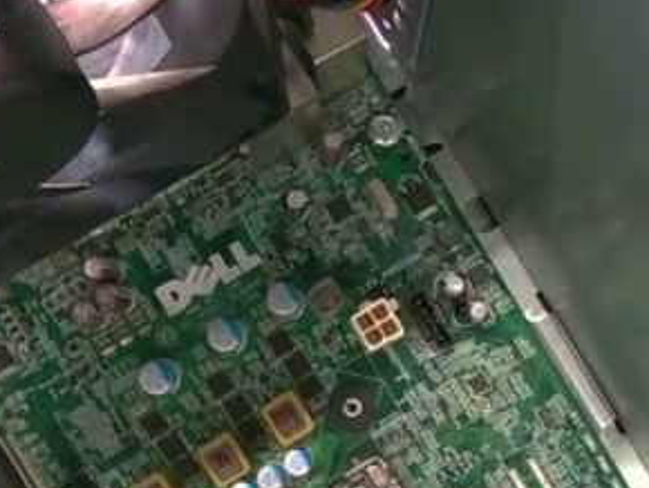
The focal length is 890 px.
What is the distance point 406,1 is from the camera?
20.3 centimetres

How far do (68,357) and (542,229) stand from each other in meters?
0.119

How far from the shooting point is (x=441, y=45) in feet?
0.657

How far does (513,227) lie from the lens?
8.85 inches

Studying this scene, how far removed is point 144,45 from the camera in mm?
171

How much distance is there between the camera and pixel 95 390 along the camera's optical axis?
0.223 meters

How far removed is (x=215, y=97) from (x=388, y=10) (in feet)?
0.253

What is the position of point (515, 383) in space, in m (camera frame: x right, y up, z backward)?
(0.049, -0.036, -0.222)

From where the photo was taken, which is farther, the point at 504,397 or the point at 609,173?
the point at 504,397

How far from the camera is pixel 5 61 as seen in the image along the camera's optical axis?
119 mm

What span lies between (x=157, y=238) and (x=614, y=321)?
0.113m

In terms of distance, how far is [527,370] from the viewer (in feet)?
0.729

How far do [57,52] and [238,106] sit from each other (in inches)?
1.77

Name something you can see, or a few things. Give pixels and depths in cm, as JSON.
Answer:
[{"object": "green motherboard", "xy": [113, 410], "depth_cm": 22.2}]

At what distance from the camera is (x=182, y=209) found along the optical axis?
9.05 inches

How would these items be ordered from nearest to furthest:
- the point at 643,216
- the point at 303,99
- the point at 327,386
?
the point at 643,216, the point at 303,99, the point at 327,386

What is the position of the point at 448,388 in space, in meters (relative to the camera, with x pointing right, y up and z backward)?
(0.032, -0.037, -0.221)

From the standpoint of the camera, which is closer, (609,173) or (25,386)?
(609,173)
